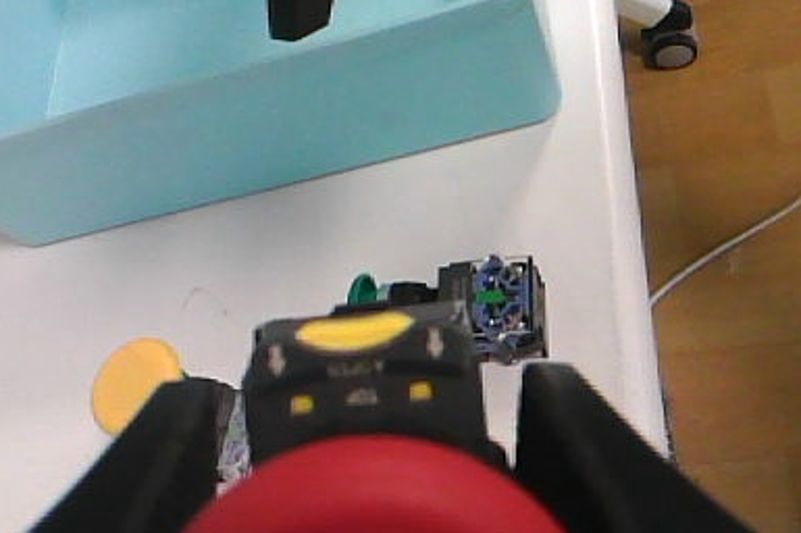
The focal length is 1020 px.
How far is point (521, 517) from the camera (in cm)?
7.9
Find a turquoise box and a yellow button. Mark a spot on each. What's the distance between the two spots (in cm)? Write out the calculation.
Turquoise box: pixel (423, 59), depth ≈ 40.7 cm
Yellow button: pixel (140, 365), depth ≈ 37.9 cm
Offset in the image plane ≈ 15.6 cm
Depth offset = 40.7 − 37.9 = 2.8 cm
Total distance = √(offset in the image plane² + depth offset²) = √(15.6² + 2.8²) = 15.8 cm
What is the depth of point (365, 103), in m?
0.433
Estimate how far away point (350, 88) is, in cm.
42.2
